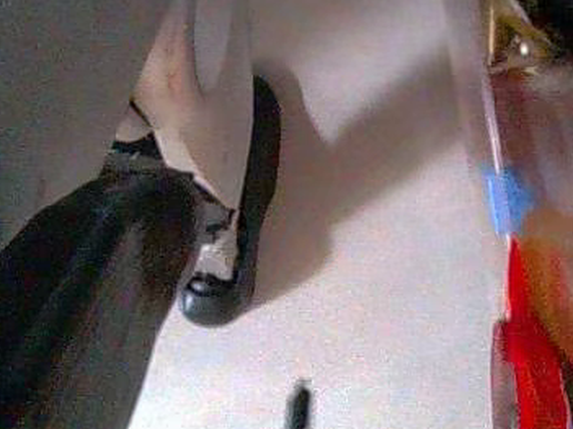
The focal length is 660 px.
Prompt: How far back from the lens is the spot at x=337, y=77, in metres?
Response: approx. 0.573m

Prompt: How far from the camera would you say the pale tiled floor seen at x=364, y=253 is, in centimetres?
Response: approx. 57.8cm

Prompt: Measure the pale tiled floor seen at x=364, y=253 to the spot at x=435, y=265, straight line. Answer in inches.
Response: approx. 2.4in

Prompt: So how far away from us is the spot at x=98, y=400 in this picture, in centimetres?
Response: approx. 7.6cm

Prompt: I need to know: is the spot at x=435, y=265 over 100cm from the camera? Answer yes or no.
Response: no

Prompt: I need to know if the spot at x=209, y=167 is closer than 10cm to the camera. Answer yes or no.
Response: no

